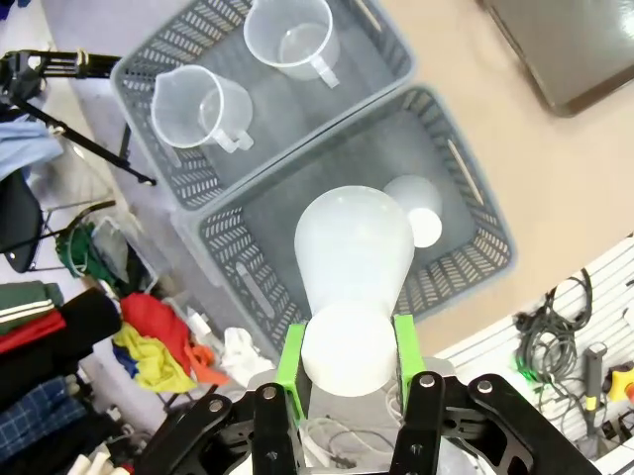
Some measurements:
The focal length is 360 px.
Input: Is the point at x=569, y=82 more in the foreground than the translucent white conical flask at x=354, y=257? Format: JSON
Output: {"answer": false}
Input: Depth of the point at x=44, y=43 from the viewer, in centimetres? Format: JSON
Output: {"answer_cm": 140.5}
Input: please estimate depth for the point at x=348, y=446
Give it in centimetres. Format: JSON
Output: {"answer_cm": 165.5}
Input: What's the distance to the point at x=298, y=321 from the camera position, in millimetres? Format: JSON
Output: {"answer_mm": 512}
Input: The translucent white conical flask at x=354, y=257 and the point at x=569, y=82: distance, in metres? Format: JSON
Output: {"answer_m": 0.461}
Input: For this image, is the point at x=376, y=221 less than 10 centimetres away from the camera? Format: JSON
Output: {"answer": false}
